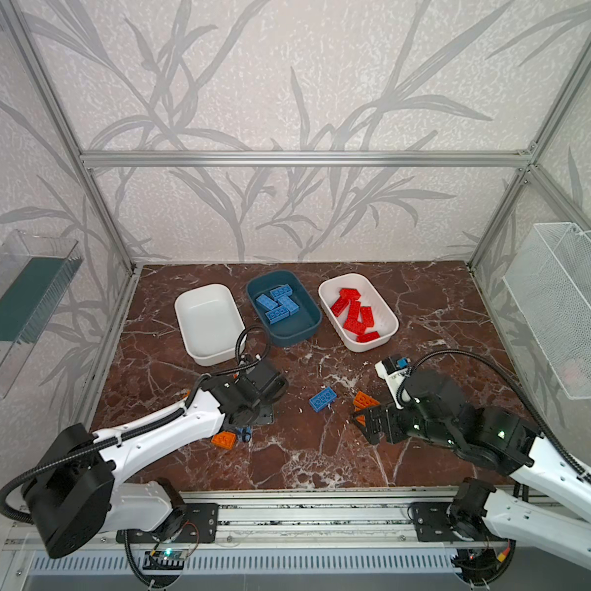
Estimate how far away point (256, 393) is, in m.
0.638
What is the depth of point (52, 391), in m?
0.887
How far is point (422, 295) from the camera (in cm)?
115.7
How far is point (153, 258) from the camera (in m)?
1.254
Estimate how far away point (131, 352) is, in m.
1.016
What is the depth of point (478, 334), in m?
1.062
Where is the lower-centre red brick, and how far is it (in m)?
(352, 323), 1.055 m
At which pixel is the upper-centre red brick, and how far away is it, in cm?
(345, 295), 109.6 cm
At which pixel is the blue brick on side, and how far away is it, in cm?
(284, 290), 112.8 cm
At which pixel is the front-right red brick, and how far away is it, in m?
(340, 305), 1.095 m
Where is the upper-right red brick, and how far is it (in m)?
(368, 318), 1.070 m
